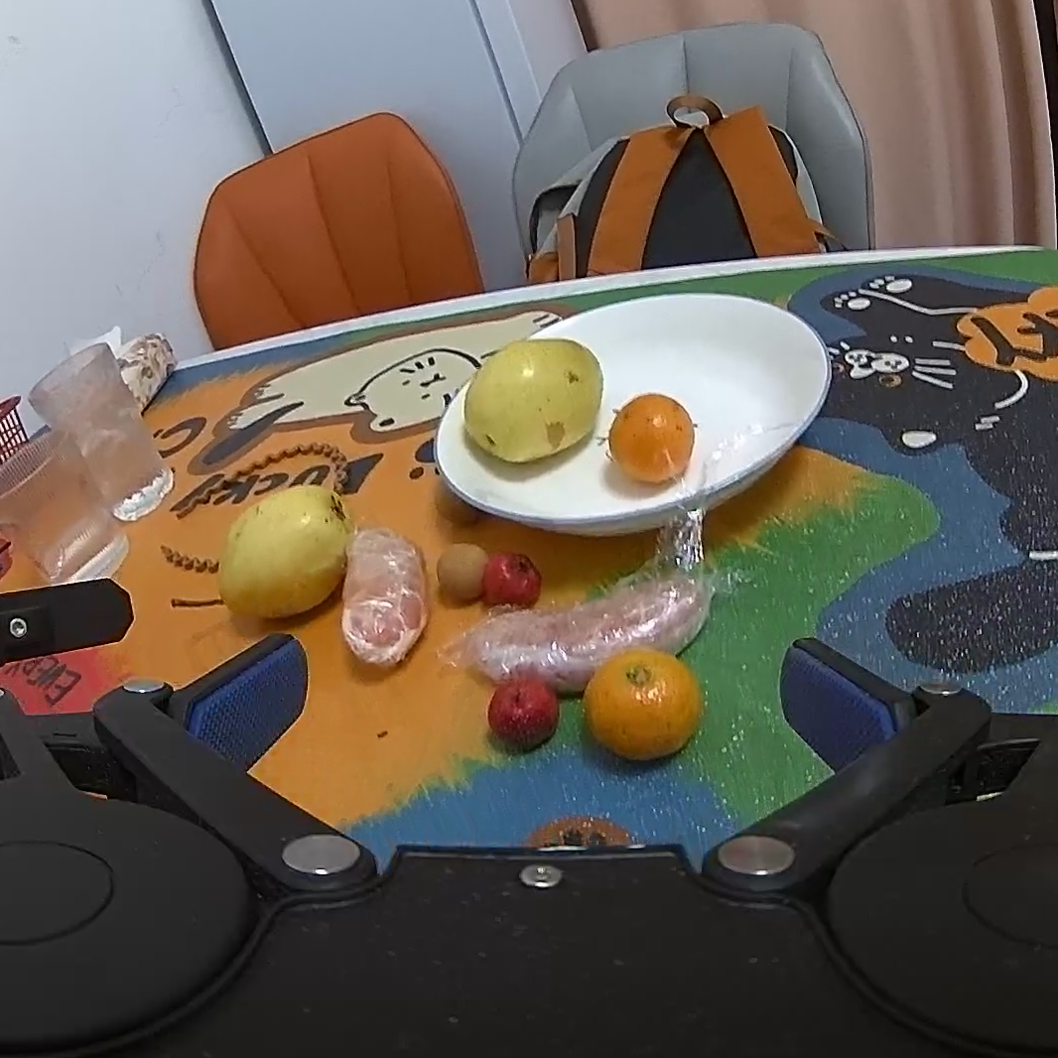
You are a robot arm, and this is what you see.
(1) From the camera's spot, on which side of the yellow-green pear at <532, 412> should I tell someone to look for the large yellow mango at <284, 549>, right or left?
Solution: left
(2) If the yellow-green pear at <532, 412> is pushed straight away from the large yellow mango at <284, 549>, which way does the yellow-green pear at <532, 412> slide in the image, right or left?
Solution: right
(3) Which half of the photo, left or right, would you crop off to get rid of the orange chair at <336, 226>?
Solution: left
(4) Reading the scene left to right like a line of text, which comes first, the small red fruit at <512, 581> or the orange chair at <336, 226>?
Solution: the orange chair
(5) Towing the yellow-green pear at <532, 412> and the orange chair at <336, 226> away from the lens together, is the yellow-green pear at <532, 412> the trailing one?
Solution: yes
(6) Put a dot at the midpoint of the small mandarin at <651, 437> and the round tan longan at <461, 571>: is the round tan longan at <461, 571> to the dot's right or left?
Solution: left
